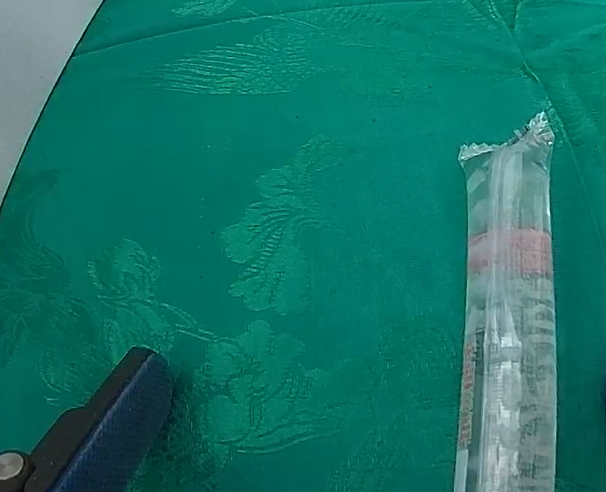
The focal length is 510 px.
Prompt: Is the spot at pixel (498, 471) more than 17 centimetres from where the picture was taken? Return a boolean.
Response: false

Prompt: Who is nearer to the camera, the spot at pixel (132, 362) or the spot at pixel (335, 270)?
Response: spot at pixel (132, 362)

Prompt: Depth estimate for the spot at pixel (358, 422), please. (Unit: centimeters) Roughly is fine. Number only.
Response: 11

Prompt: Depth-wise, the spot at pixel (303, 401) or the spot at pixel (516, 102): which comes first?
Response: spot at pixel (303, 401)

Prompt: Please tell me the depth of the spot at pixel (20, 166) as seen from the camera. (Unit: centimeters) Roughly is fine. Number only.
Response: 17

Prompt: How far would I have to move to get from the spot at pixel (20, 166) to the spot at pixel (498, 471) in a straight line (centimeters)? Roughly is fine. Number only.
Response: 18

